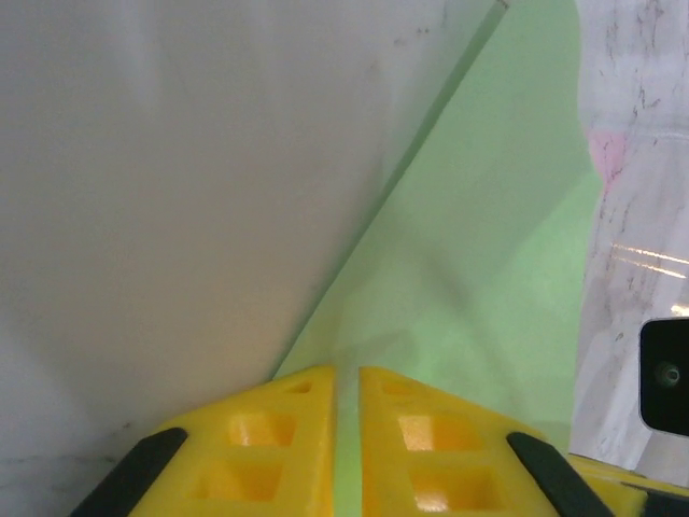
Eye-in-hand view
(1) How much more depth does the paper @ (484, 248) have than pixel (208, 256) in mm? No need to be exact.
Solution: 54 mm.
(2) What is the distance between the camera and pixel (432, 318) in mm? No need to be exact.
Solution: 112 mm.
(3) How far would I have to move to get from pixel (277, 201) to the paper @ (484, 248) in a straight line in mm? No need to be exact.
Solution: 71 mm.
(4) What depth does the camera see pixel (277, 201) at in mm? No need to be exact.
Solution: 70 mm.
